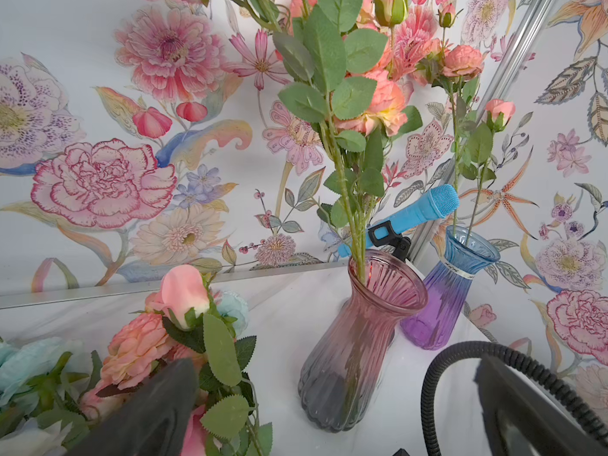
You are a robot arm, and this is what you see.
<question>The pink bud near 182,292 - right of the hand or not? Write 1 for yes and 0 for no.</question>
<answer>0</answer>
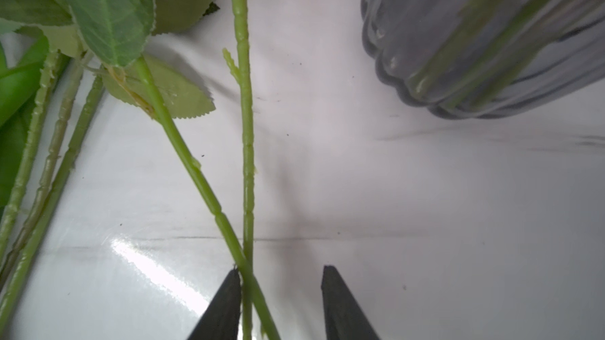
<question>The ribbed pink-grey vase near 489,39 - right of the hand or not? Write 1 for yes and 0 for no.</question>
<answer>1</answer>
